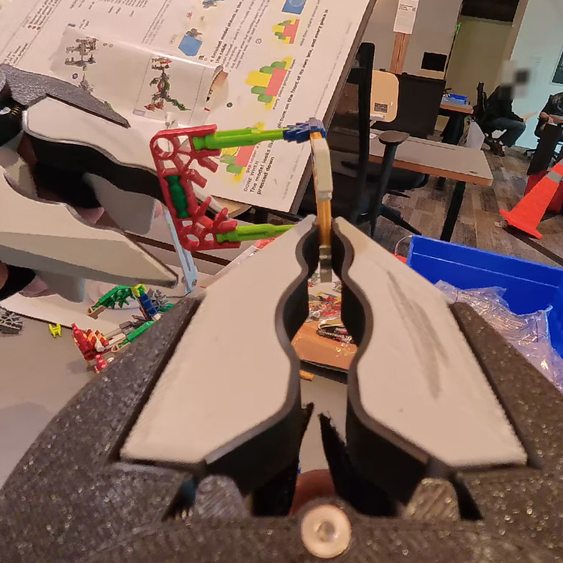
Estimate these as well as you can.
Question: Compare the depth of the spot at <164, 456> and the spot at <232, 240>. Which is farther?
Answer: spot at <232, 240>

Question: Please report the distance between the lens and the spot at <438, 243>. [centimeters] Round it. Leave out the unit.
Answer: 55

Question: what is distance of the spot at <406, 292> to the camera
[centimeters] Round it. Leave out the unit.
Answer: 10

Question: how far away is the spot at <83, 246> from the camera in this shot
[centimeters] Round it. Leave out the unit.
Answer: 16

